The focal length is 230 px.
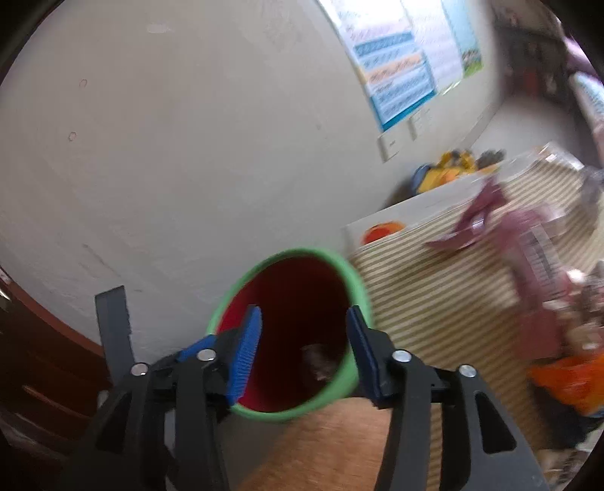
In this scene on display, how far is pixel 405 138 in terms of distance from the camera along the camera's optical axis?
26.44 inches

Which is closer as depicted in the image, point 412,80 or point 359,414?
point 359,414

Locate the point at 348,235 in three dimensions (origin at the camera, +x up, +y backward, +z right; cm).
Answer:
(3.1, -36.2, 7.2)

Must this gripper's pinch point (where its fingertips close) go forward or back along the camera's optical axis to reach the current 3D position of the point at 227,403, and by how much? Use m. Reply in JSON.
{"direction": "back", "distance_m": 0.066}

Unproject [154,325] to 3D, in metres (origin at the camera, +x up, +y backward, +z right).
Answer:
(-0.196, -0.526, -0.411)

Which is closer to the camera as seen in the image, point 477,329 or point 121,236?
point 477,329

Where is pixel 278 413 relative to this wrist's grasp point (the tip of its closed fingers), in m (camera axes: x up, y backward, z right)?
(-0.138, -0.082, -0.028)

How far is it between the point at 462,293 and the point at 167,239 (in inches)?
21.38

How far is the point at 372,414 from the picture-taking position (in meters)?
0.17

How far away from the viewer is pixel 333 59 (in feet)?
1.39

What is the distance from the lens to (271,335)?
0.43 m

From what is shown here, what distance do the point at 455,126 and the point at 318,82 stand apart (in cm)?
78.3

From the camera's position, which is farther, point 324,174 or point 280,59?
point 324,174

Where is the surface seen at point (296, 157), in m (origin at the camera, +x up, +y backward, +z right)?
(0.233, -0.522, -0.016)

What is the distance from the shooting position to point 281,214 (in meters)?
0.58

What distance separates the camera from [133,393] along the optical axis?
2.03 inches

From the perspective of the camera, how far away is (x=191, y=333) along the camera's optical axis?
0.60m

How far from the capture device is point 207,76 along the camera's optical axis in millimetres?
325

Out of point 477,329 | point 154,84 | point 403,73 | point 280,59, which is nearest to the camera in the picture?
point 477,329

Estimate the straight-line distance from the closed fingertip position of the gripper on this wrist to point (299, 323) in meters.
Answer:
0.34

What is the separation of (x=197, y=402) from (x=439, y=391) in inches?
3.15

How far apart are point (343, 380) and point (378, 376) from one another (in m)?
0.17

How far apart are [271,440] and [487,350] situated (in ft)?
2.54

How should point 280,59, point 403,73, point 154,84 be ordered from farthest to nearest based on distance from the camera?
1. point 403,73
2. point 280,59
3. point 154,84

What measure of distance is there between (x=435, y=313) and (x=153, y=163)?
1.725 feet

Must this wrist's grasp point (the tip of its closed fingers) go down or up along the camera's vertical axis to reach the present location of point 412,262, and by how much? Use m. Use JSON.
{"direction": "up", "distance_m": 0.026}

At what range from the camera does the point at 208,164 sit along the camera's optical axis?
425 millimetres
